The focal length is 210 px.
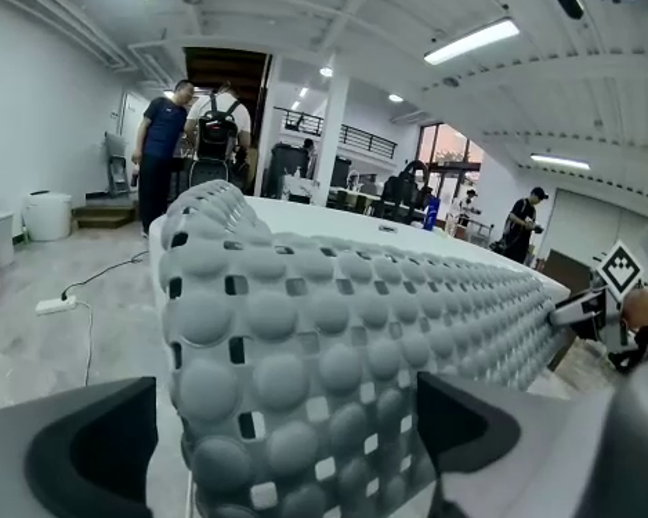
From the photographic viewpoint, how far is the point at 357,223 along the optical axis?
884mm

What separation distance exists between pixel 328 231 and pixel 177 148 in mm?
1965

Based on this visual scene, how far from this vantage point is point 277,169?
9.123ft

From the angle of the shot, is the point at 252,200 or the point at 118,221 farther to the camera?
the point at 118,221

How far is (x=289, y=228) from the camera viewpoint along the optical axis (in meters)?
0.770

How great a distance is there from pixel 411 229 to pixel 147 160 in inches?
84.18

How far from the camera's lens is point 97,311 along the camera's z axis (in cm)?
60.8

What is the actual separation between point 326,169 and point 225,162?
1.531m

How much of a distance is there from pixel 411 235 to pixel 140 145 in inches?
88.50

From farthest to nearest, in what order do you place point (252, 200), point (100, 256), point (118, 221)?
point (118, 221)
point (100, 256)
point (252, 200)

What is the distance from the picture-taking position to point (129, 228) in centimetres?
178.6

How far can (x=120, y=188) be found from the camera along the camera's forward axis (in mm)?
2352

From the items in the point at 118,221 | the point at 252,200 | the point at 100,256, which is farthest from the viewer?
the point at 118,221

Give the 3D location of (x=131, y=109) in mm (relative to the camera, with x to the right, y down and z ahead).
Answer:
(-3318, -2878, 2382)

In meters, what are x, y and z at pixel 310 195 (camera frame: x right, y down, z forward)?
(-0.153, -0.761, 2.449)

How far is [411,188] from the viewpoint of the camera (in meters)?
3.805

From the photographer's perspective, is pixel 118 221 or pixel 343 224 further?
pixel 118 221

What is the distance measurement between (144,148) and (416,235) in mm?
2240

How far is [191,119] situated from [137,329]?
1659mm

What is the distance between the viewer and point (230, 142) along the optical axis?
1515 millimetres

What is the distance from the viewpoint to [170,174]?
1.686 metres

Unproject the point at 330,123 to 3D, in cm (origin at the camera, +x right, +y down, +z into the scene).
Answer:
(14.2, -183.9, 261.4)
